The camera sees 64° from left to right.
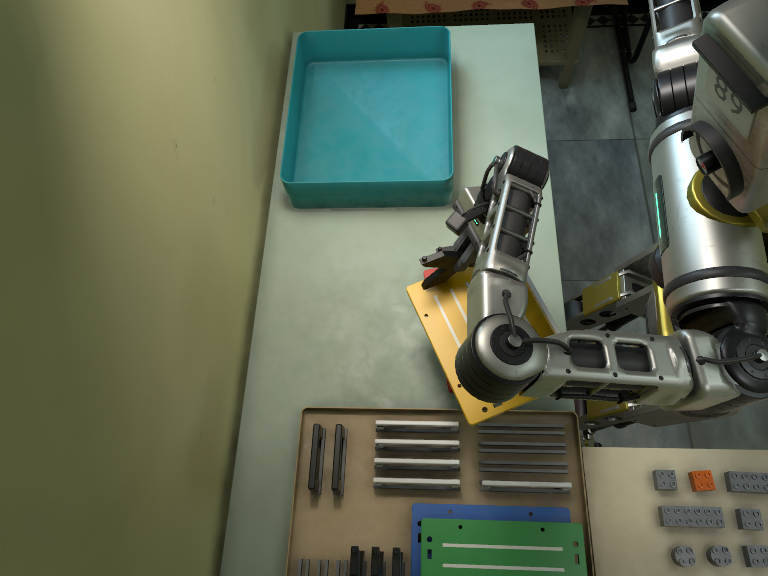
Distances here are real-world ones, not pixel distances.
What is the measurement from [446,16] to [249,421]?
1954mm

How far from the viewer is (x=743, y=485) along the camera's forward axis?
1.015 meters

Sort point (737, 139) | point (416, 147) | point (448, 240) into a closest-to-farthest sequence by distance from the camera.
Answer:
point (737, 139), point (448, 240), point (416, 147)

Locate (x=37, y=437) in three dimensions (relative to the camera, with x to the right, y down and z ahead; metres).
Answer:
(-0.329, 0.142, 0.579)

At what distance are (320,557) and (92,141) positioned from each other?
0.744 meters

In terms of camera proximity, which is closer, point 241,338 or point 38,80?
point 38,80

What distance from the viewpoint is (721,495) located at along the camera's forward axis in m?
1.030

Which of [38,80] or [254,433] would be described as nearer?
[38,80]

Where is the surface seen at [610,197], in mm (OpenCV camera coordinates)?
(821, -328, 2212)

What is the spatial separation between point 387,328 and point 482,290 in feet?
1.694

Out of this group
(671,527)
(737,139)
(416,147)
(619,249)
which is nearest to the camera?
(737,139)

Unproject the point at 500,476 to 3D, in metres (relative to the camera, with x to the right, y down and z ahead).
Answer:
(0.204, 0.329, 1.066)

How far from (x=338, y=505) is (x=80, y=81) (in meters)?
0.769

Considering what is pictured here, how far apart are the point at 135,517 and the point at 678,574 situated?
0.835 m

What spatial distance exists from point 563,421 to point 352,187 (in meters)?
0.616

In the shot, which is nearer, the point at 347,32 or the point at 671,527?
the point at 671,527

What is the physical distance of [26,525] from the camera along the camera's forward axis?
22.15 inches

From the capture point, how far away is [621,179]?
2.242 m

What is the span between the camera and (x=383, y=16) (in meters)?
2.705

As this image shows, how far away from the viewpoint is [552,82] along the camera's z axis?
246.9 cm

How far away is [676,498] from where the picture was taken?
3.390 ft

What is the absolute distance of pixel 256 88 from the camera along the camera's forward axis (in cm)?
130.4

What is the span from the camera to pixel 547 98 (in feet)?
7.987
